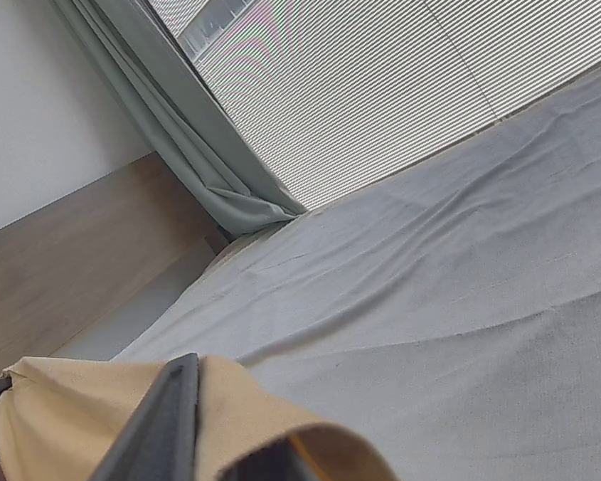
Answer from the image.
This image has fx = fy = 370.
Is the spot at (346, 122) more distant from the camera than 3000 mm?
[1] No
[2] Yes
1
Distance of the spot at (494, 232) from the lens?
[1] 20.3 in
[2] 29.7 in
1
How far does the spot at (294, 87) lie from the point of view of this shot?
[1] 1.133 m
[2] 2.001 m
1
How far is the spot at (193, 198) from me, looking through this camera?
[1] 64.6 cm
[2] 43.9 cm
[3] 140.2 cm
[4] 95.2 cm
3
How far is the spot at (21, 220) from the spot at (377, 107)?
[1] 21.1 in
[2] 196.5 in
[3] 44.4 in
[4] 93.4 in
3
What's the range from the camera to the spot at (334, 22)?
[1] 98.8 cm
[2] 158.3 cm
1
